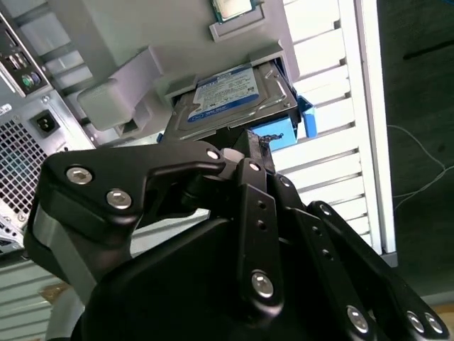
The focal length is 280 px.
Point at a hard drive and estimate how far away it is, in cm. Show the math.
Location: (246, 94)
Endpoints: (171, 117), (285, 81)
Apparent size = sqrt((285 - 171)**2 + (117 - 81)**2) = 120 px
Actual size ~ 9.8 cm
Depth = focal length * actual size / apparent size = 280 * 9.8 / 120 = 22.9 cm
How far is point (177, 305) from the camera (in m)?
0.060
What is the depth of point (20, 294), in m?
0.552
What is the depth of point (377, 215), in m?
0.428
